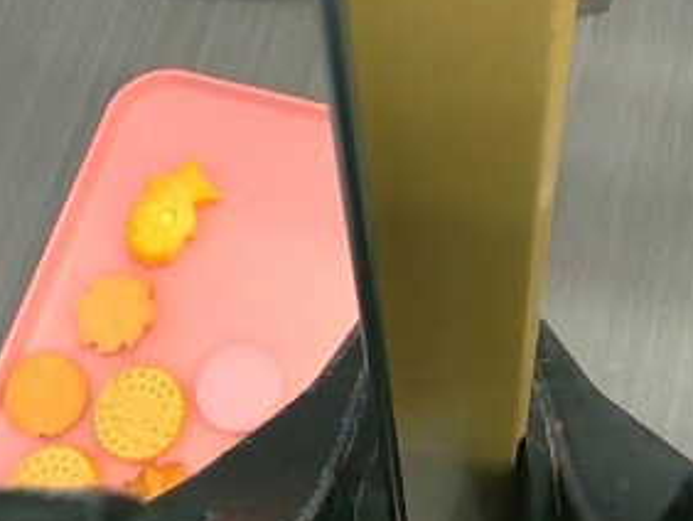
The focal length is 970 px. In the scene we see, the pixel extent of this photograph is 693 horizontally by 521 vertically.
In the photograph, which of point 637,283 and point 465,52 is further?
point 637,283

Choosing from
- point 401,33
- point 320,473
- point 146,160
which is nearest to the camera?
point 401,33

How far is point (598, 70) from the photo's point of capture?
21.09 inches

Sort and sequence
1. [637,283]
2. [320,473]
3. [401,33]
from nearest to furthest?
1. [401,33]
2. [320,473]
3. [637,283]

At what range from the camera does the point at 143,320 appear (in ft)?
1.682

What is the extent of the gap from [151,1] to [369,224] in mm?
558

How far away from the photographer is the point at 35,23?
593 mm

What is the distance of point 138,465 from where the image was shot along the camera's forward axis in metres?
0.502

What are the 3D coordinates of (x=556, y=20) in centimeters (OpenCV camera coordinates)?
(1.1, -1.3, 5.0)

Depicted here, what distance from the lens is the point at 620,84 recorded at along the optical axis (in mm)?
531

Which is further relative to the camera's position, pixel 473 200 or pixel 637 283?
pixel 637 283

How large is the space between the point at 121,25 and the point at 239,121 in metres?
0.100

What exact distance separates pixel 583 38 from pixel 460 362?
1.639 feet

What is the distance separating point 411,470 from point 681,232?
44.3 cm

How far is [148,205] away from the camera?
0.528m

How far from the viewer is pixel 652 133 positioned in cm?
52.0

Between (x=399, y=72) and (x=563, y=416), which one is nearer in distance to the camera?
(x=399, y=72)

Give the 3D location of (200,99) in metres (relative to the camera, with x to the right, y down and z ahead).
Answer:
(-0.082, -0.092, 0.560)

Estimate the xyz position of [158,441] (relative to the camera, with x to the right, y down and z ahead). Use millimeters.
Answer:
(-91, 88, 497)

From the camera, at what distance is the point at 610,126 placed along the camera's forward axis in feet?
1.723

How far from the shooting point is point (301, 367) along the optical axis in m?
0.507

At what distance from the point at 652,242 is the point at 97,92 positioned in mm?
326

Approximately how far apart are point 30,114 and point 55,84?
0.072 ft
